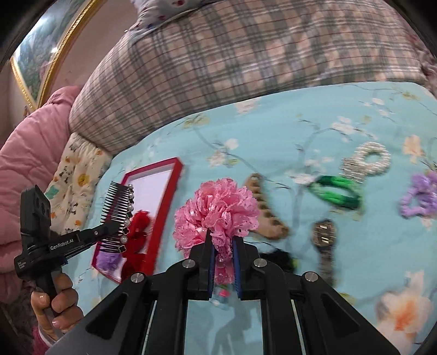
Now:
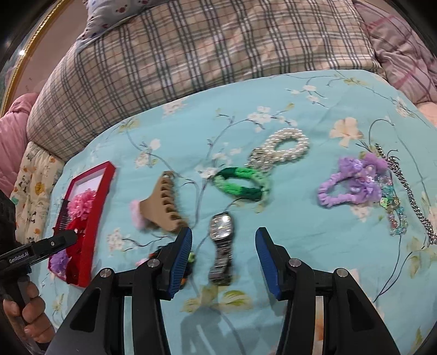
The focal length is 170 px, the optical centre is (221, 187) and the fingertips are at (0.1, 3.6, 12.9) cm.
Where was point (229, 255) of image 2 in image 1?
[332, 260]
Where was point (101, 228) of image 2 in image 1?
[170, 227]
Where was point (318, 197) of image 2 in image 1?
[400, 208]
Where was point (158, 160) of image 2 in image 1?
[238, 160]
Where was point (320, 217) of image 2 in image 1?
[402, 226]
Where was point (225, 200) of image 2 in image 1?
[322, 207]
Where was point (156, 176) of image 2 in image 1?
[240, 177]
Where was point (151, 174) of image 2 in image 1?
[231, 174]
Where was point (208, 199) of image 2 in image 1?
[307, 205]
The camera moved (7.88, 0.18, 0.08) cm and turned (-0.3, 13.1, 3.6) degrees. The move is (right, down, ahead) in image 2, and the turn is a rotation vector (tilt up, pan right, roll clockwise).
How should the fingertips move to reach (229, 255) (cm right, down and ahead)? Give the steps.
Match in image 1: (332, 260)
Lens distortion: too large to triangulate
Depth ≈ 15.9 cm
Right of the camera ≈ 0.8 cm
Down from the camera ≈ 6.7 cm
Offset = (right, down, depth) - fingertips = (0.8, 6.7, 15.9) - (0.1, 3.6, 12.9) = (0.7, 3.1, 3.0) cm
Would the fingertips close on that exact spot? no
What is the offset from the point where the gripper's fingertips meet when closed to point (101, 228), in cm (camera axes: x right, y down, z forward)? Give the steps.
Match in image 1: (170, 227)
Lens distortion: too large to triangulate
Depth ≈ 25.6 cm
Right of the camera ≈ -22.8 cm
Down from the camera ≈ 7.8 cm
Offset = (right, down, depth) - fingertips = (-22.8, 7.8, 25.6) - (0.1, 3.6, 12.9) = (-22.9, 4.2, 12.7) cm
Would the fingertips close on that exact spot? no
